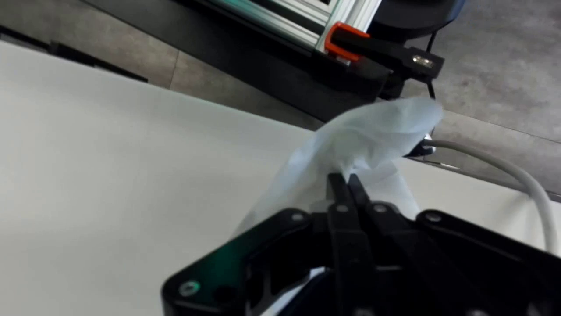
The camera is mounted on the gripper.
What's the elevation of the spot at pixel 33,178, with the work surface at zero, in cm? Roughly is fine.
Its height is 0 cm.
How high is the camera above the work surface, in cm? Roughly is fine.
It's 26 cm up.
